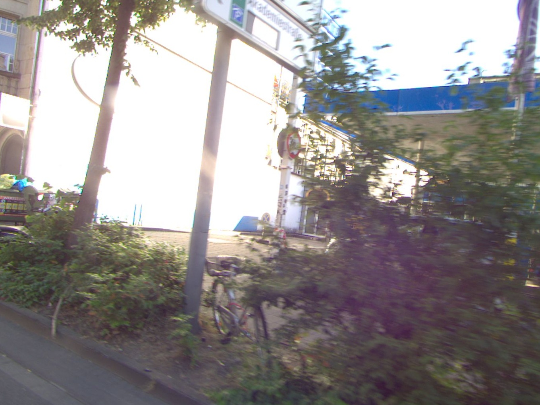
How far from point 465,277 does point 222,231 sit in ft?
64.0

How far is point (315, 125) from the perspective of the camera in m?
3.24

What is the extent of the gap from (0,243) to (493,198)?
630 cm

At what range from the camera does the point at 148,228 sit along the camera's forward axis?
1752 cm

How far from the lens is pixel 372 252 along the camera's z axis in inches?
107

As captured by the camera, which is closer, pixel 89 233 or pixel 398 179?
pixel 398 179

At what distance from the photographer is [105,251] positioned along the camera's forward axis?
4.71m

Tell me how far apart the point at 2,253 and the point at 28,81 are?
11.7 m

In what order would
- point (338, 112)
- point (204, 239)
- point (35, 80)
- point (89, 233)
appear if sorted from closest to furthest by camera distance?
point (338, 112), point (204, 239), point (89, 233), point (35, 80)

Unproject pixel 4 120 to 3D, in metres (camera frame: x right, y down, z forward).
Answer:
(-8.63, -2.56, 13.77)

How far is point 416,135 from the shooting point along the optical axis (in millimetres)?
2530

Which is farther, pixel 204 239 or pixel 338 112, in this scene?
pixel 204 239

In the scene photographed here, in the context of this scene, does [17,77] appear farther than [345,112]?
Yes

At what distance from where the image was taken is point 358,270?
2541mm

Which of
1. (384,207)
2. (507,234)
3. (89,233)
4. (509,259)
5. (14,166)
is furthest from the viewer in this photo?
(14,166)

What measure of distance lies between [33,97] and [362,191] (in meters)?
15.1

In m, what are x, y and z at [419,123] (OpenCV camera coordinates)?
(0.91, -0.46, 2.33)

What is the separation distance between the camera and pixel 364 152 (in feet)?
9.15

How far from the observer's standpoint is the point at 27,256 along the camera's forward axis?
5380 mm

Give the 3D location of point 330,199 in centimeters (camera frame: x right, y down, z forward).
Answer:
(48, -2, 306)

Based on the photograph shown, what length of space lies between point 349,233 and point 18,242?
4599 millimetres

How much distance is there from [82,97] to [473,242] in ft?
52.7

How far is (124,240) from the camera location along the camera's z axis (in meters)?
4.99
